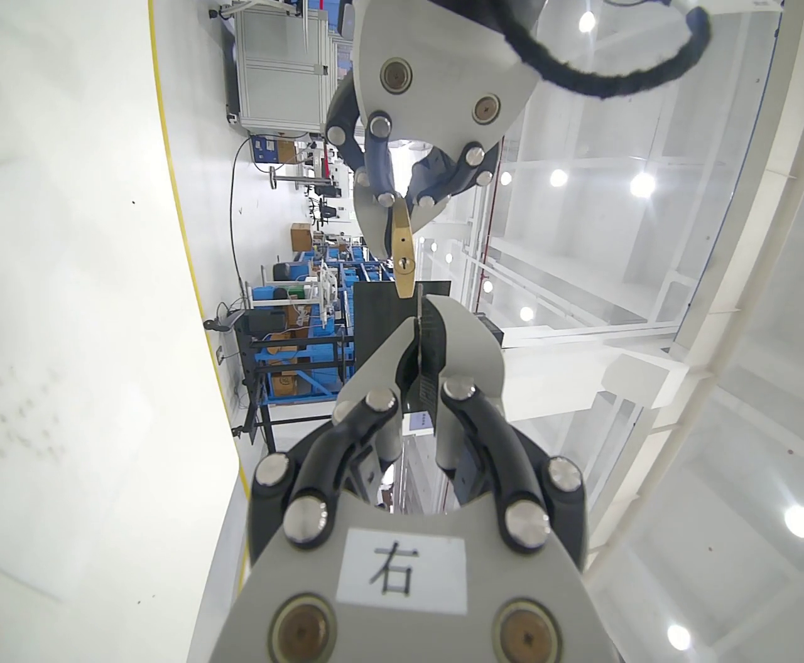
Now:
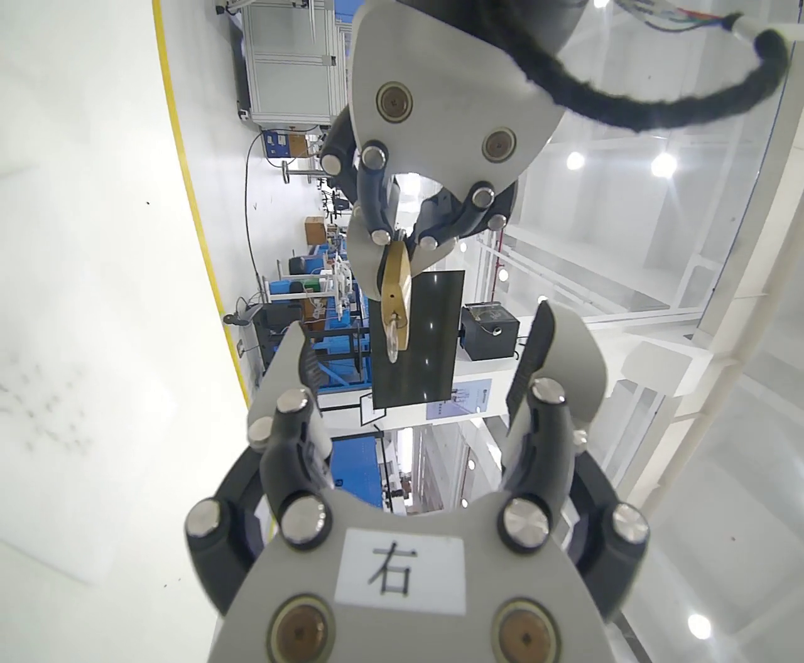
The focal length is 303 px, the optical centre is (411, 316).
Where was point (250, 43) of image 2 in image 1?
[242, 48]
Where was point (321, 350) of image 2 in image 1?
[304, 358]
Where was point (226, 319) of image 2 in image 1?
[206, 324]
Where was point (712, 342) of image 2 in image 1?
[688, 355]
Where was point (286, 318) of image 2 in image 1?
[268, 324]
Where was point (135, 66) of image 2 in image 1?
[127, 63]
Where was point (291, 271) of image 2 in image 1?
[275, 277]
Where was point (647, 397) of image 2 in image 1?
[626, 408]
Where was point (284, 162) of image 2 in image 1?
[271, 167]
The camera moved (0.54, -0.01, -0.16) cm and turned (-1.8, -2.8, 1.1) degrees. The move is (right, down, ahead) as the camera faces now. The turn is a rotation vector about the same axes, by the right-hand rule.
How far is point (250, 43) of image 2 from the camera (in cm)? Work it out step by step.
In image 1: (242, 48)
Lens distortion: too large to triangulate
Depth ≈ 234.6 cm
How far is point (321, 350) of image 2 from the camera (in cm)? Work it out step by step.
In image 1: (304, 358)
Lens distortion: small
With the camera's turn undone = (304, 358) rotated by (1.8, 2.8, -1.1) degrees = (321, 350)
Disparity in x = 321 - 321 = 0 px, too small to triangulate
Depth ≈ 302.0 cm
